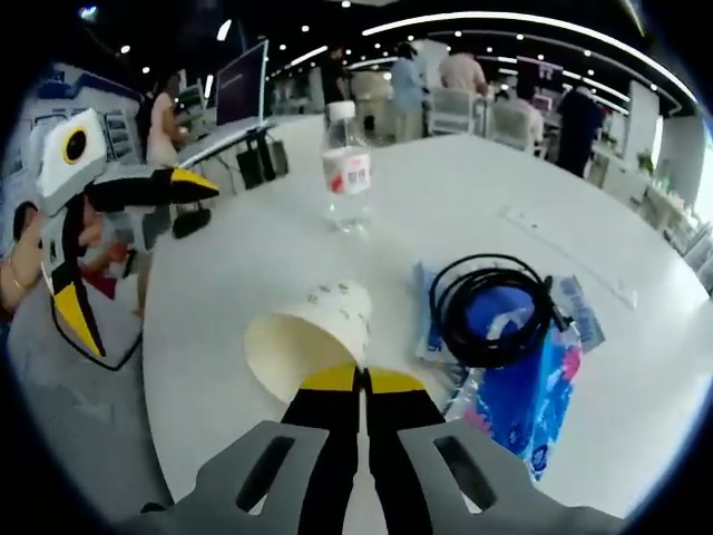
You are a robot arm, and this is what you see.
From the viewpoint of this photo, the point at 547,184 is 456 mm away.
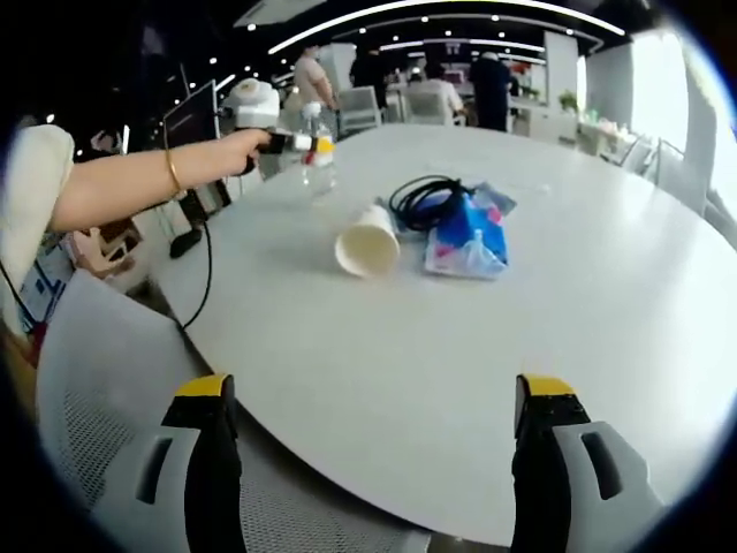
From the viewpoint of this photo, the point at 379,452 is 150 mm away.
